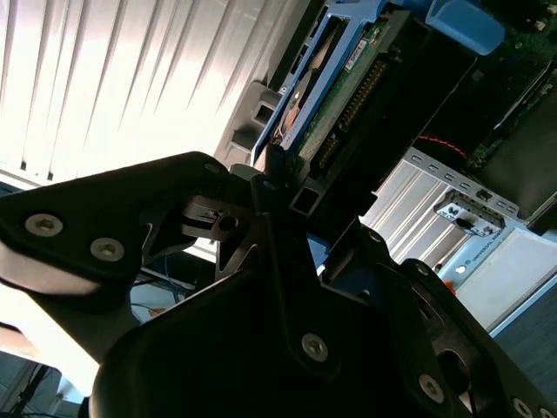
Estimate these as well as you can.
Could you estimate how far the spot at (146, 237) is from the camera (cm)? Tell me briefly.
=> The distance from the camera to the spot at (146, 237) is 9.3 centimetres.
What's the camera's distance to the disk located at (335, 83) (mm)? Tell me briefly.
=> The estimated depth of the disk located at (335, 83) from the camera is 136 millimetres.
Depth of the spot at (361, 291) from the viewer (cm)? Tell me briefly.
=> The spot at (361, 291) has a depth from the camera of 10.4 centimetres.
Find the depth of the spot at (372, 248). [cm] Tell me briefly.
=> Relative to the camera, the spot at (372, 248) sits at a depth of 11.9 centimetres.
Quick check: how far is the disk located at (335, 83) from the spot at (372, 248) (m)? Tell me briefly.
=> The disk located at (335, 83) and the spot at (372, 248) sit about 0.066 metres from each other.
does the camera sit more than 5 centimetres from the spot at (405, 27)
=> Yes.
